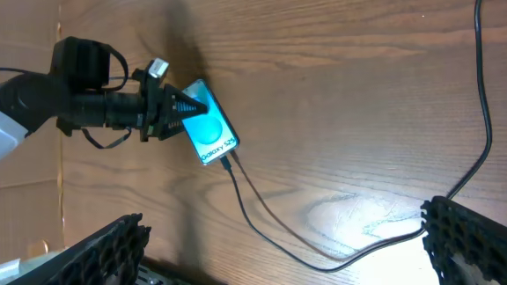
| forward end effector travel left to the phone | 37 cm. |
| the phone left or right of hand | Left. |
